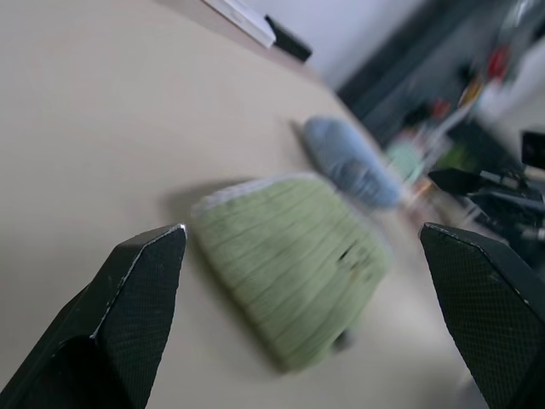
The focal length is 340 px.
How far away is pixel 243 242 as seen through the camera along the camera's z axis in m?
0.205

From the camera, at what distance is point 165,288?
8.5 centimetres

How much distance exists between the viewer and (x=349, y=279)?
24.9cm

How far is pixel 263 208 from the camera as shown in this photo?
229 millimetres

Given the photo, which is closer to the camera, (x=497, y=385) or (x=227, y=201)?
(x=497, y=385)

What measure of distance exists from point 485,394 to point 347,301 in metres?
0.159

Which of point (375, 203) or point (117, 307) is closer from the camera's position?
point (117, 307)

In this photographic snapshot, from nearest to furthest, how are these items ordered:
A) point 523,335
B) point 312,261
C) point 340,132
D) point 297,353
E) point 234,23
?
point 523,335 < point 297,353 < point 312,261 < point 340,132 < point 234,23

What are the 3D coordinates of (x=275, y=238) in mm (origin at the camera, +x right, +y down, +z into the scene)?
(2, 22, 221)

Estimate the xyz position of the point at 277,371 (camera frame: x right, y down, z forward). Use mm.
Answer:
(3, 92, 184)

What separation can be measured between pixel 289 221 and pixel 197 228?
2.76 inches

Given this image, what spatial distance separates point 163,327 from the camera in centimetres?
8.2

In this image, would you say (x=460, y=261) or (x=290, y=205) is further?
(x=290, y=205)

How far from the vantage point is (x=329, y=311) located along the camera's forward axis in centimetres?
21.0

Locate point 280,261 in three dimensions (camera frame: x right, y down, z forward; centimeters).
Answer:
(0.5, 3.6, 21.3)

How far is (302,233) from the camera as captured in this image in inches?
9.68

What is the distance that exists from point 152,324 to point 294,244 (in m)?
0.162

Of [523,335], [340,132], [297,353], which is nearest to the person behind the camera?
[523,335]

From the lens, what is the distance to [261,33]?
675 mm

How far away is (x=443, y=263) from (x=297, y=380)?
0.138 m

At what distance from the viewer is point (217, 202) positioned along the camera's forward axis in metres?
0.209

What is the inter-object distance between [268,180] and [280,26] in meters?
0.634

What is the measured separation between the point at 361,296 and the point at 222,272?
110 millimetres
